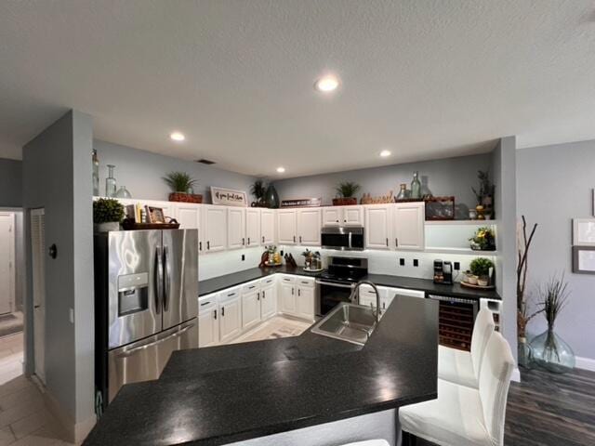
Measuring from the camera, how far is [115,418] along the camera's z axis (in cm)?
75

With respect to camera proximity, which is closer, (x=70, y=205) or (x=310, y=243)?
(x=70, y=205)

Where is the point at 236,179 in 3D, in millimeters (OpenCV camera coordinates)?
(-1149, -816, 4656)

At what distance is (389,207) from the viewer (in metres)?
3.88

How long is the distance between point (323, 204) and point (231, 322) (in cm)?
262

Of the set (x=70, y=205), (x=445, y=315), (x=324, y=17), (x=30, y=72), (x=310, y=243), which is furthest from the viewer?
(x=310, y=243)

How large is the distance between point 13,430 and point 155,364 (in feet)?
4.18

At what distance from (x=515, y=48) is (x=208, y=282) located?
4.01 metres

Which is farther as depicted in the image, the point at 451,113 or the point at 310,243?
the point at 310,243

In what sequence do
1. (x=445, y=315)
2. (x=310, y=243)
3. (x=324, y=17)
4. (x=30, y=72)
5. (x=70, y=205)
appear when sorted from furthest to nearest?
(x=310, y=243)
(x=445, y=315)
(x=70, y=205)
(x=30, y=72)
(x=324, y=17)

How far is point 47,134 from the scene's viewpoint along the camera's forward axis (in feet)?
7.75

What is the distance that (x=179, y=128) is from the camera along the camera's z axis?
2455 mm

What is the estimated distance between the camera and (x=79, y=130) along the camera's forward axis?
6.66ft

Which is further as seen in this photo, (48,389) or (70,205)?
(48,389)

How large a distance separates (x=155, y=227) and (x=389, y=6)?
263cm

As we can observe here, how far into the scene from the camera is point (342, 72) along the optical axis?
1541 mm

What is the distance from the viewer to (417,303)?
91.7 inches

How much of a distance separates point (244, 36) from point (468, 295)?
11.4 ft

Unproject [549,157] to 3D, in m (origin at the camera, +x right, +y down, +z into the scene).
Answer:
(3.24, -0.84, 3.17)

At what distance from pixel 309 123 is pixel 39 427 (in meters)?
3.73

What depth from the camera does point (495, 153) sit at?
10.4ft

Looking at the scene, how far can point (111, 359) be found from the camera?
2113mm

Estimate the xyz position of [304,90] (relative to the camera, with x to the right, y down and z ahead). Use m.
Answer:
(0.05, -0.94, 1.75)
